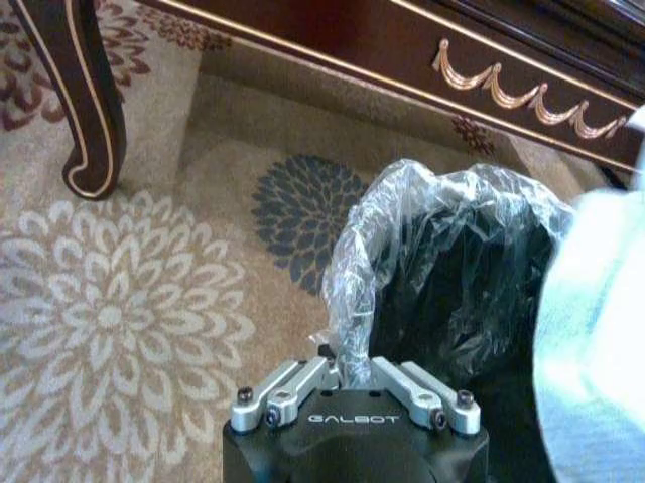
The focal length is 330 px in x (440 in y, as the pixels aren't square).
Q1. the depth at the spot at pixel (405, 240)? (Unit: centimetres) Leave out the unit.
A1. 20.2

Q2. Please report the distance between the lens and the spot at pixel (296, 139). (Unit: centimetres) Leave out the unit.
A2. 92.5

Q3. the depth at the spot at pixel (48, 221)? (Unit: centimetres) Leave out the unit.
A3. 56.6

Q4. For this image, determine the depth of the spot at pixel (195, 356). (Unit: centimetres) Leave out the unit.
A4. 53.4

